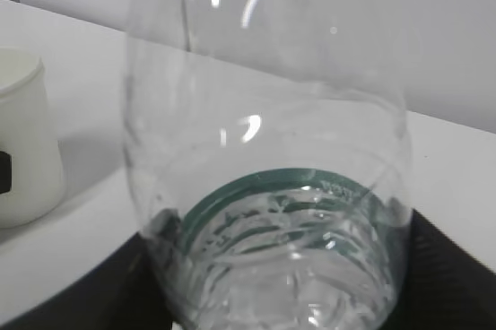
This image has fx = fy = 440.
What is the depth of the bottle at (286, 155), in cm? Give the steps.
Actual size ≈ 20.4 cm
Edges: (126, 155), (409, 155)
Size in the image = 409 − 126 = 283 px
Depth = focal length × actual size / size in the image = 440 × 20.4 / 283 = 31.7 cm
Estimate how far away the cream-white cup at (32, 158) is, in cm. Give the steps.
Actual size ≈ 9.9 cm
Edges: (32, 54), (32, 220)
Size in the image = 220 − 54 = 166 px
Depth = focal length × actual size / size in the image = 440 × 9.9 / 166 = 26.2 cm
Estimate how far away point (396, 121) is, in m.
0.349
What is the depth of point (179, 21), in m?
0.466
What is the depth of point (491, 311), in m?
0.072
